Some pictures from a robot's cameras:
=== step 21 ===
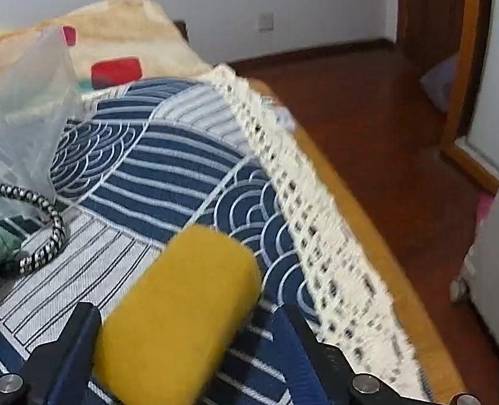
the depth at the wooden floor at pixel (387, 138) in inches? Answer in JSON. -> {"result_in": 51.6}
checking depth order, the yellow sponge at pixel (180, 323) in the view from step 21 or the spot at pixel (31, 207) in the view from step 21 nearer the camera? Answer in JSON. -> {"result": "yellow sponge at pixel (180, 323) in the view from step 21"}
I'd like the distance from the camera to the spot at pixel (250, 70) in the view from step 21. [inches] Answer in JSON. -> {"result_in": 71.0}
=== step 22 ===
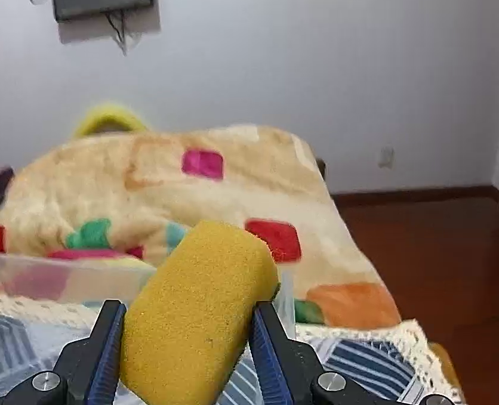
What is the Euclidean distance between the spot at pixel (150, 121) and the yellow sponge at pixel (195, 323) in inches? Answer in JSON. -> {"result_in": 58.1}
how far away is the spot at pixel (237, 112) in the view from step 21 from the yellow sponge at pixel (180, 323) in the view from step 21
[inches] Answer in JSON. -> {"result_in": 6.7}
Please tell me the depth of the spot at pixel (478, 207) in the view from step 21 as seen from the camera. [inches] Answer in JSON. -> {"result_in": 38.4}
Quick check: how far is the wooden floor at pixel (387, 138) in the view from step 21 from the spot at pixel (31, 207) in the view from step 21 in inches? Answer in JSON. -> {"result_in": 52.3}
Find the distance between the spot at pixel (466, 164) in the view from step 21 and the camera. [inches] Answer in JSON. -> {"result_in": 42.6}
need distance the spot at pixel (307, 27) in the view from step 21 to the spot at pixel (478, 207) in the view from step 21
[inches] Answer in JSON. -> {"result_in": 51.2}
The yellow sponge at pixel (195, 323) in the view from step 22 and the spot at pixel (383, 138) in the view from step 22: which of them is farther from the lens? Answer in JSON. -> {"result": "spot at pixel (383, 138) in the view from step 22"}
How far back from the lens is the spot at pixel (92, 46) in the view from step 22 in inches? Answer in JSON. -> {"result_in": 50.6}
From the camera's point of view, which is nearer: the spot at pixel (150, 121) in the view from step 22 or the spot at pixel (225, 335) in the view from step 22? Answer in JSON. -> {"result": "spot at pixel (225, 335) in the view from step 22"}
